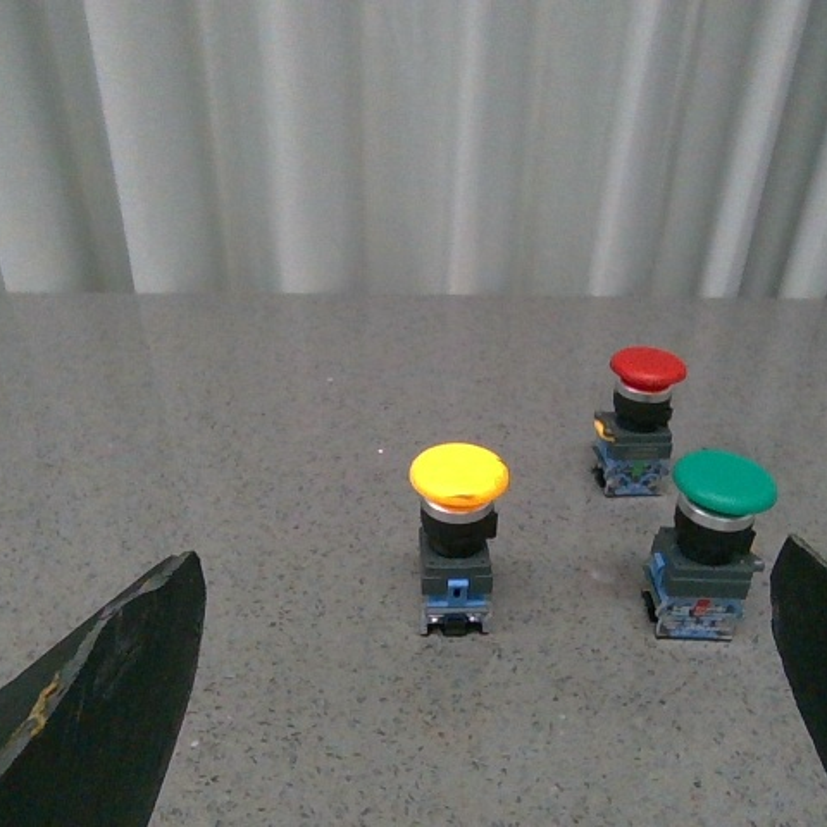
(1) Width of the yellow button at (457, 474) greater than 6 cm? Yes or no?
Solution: No
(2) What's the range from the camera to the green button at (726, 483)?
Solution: Approx. 25.2 cm
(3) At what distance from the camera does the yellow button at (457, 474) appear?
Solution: Approx. 26.5 cm
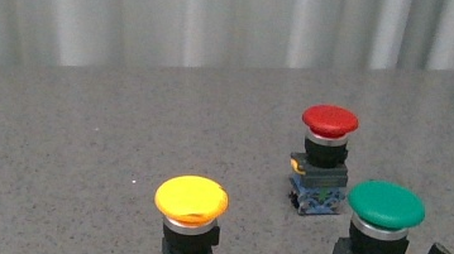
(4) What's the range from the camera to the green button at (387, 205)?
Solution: Approx. 25.2 cm
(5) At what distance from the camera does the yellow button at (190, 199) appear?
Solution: Approx. 26.4 cm
